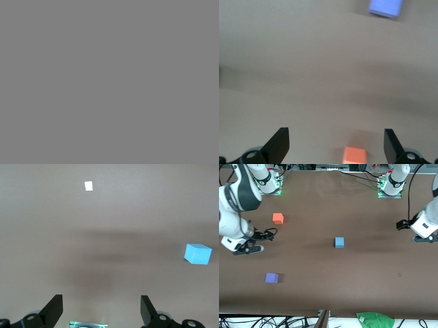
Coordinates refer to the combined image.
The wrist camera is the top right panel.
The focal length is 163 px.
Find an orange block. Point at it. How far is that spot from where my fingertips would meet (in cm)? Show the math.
Where the fingertips would meet: at (338, 131), depth ≈ 16.4 cm
Orange block: at (355, 161), depth ≈ 44.7 cm
Ahead = object depth − fingertip depth = 44.7 − 16.4 = 28.3 cm
Right of the fingertips ≈ 2.8 cm
Down from the fingertips ≈ 18.7 cm
Distance = √(ahead² + right² + down²) = √(28.3² + 2.8² + 18.7²) = 34.0 cm
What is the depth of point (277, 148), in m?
0.126
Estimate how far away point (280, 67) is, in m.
0.441
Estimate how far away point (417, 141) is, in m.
0.483
